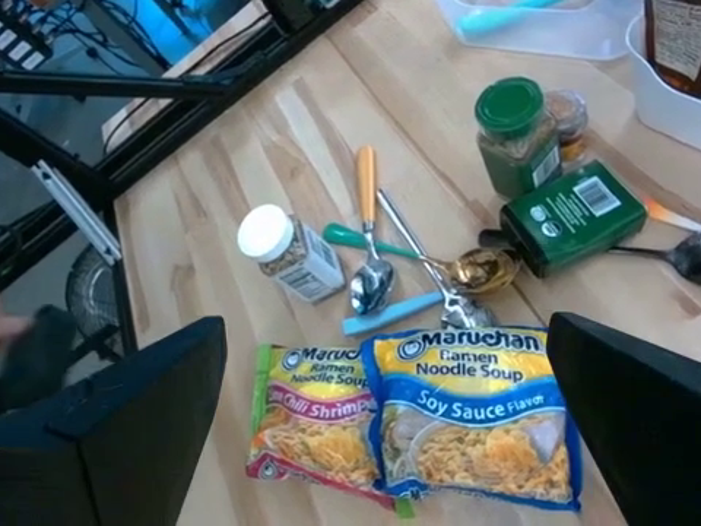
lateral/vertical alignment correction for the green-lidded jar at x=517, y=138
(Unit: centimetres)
right 10 cm; up 2 cm
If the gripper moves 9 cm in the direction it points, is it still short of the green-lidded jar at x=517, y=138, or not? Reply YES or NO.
YES
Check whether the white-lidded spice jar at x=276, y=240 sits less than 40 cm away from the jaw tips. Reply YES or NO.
YES
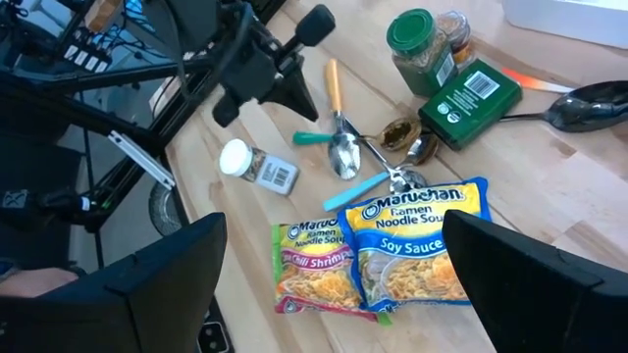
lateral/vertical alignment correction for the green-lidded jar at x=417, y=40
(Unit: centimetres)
right 8 cm; up 7 cm
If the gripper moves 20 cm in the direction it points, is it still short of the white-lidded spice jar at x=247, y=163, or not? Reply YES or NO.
YES
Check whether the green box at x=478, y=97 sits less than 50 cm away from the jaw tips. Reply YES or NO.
YES
